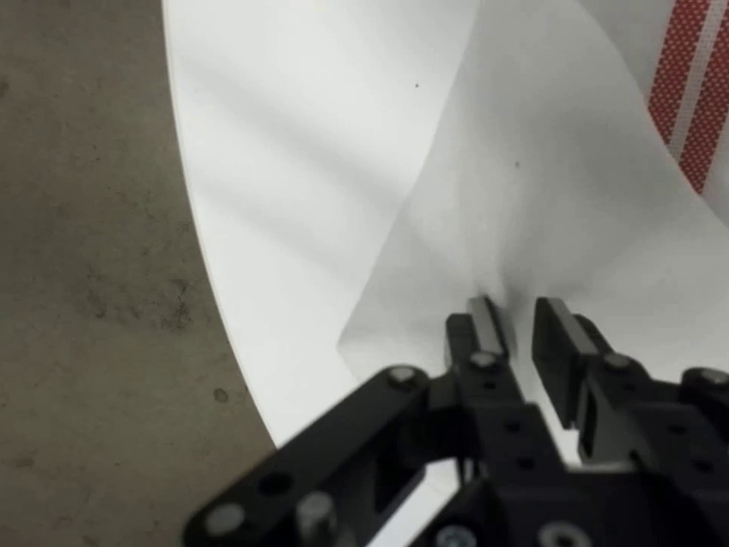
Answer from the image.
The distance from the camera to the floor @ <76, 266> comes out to one hundred thirteen centimetres.
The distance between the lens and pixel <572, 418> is thirteen centimetres.
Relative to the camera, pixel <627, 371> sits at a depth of twelve centimetres.
